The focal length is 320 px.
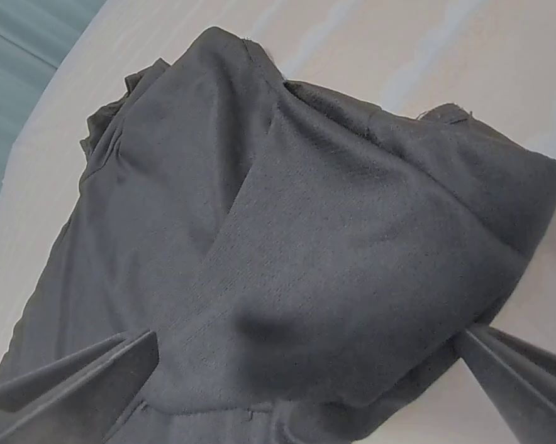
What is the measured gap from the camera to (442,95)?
130 millimetres

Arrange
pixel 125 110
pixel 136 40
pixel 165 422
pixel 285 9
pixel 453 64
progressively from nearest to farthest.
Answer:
pixel 453 64 → pixel 165 422 → pixel 285 9 → pixel 125 110 → pixel 136 40

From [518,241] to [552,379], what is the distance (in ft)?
0.152

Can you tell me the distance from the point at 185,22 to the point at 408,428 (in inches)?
16.45

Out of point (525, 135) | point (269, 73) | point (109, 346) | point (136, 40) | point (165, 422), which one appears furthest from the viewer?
point (136, 40)

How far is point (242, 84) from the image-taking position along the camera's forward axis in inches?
7.84

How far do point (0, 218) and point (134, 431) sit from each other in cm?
89.9

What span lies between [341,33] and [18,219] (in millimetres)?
671

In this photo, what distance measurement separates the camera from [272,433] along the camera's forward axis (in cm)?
12.2

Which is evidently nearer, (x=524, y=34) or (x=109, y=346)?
(x=109, y=346)

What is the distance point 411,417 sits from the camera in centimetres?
10.2

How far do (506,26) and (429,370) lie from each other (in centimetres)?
15.3

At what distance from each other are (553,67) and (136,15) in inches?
25.37

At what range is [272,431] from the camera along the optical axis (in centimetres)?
12.2

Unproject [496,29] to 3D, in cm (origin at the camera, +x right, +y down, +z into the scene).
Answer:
(10.4, -8.8, 11.8)

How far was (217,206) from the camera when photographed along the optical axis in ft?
0.570

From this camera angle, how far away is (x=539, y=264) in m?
0.091

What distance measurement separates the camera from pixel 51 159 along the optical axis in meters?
0.501

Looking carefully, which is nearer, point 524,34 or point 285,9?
point 524,34

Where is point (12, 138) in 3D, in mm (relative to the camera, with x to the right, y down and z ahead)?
(-1398, -384, 1399)

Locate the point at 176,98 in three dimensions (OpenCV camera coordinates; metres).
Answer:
(-0.079, -0.092, 0.232)

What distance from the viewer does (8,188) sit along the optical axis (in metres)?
0.815
